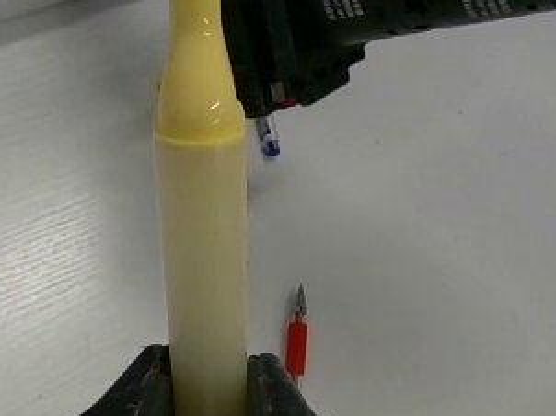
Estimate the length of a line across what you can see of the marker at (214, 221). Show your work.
Actual span ≈ 1.4 cm
Edges: (161, 221), (245, 221)
Apparent span = 245 − 161 = 84 px
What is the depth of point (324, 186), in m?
0.453
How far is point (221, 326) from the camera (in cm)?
12.5
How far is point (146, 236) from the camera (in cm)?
39.7
